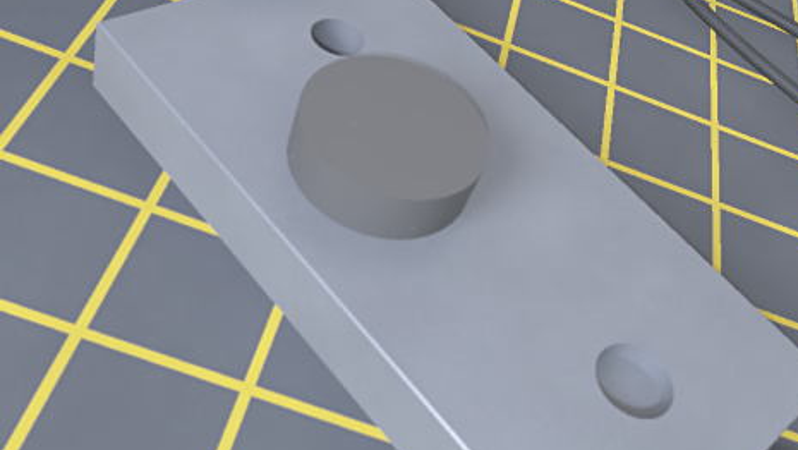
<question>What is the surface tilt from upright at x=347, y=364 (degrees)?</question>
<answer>0</answer>
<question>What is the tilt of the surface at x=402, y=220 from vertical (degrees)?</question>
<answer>0</answer>
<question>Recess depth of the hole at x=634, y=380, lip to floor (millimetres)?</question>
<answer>6</answer>
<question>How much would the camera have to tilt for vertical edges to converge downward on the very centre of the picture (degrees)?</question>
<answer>42</answer>
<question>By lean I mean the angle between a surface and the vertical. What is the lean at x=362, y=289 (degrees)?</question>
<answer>90</answer>
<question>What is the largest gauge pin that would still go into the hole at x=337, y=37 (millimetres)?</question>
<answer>16</answer>
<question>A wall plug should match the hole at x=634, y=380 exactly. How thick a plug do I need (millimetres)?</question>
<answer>21</answer>
